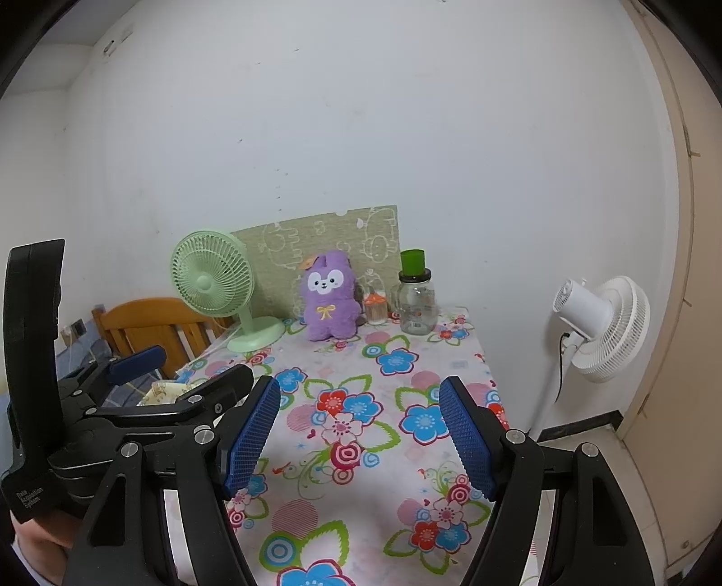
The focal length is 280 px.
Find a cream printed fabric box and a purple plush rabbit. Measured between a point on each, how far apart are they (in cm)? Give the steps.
Cream printed fabric box: pixel (164, 388), depth ≈ 39.5 cm
Purple plush rabbit: pixel (328, 297), depth ≈ 64.8 cm
Offset in the image plane ≈ 32.5 cm
Depth offset = 64.8 - 39.5 = 25.3 cm
Straight-line distance = √(offset in the image plane² + depth offset²) = √(32.5² + 25.3²) = 41.2 cm
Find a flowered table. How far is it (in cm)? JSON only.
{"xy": [361, 455], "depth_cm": 35.1}
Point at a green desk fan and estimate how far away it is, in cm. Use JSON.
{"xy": [216, 288], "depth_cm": 55.4}
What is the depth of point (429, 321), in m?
0.612
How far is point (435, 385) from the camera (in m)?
0.462
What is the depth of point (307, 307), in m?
0.672
